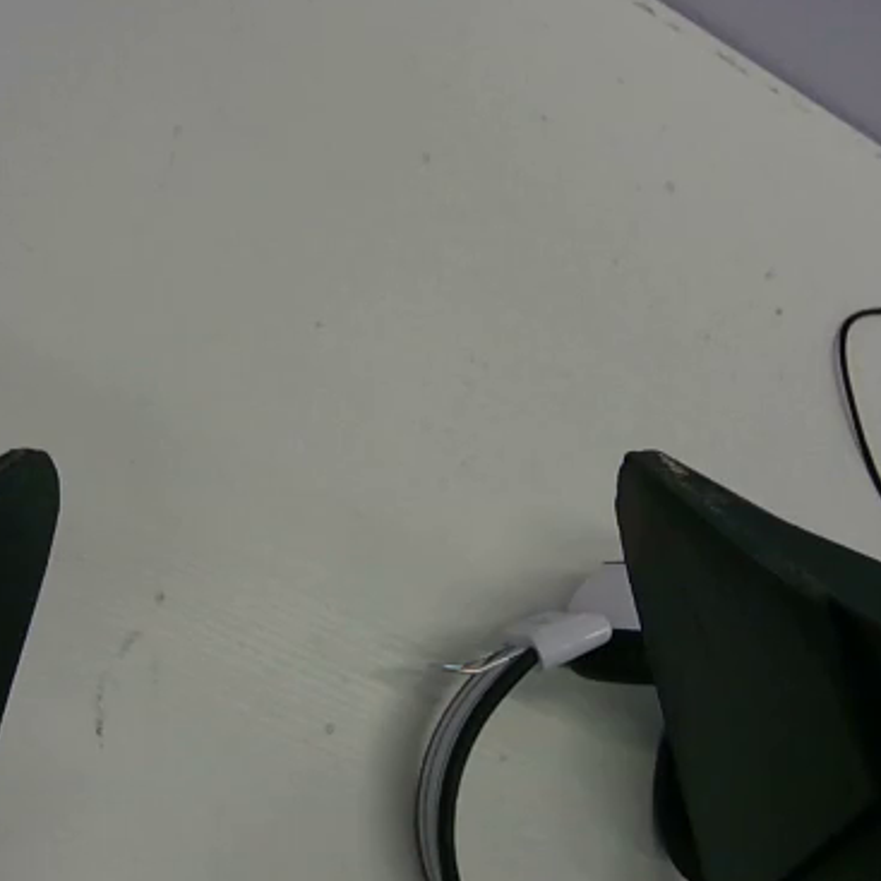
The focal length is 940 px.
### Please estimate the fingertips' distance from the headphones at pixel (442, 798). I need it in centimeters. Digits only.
29.6

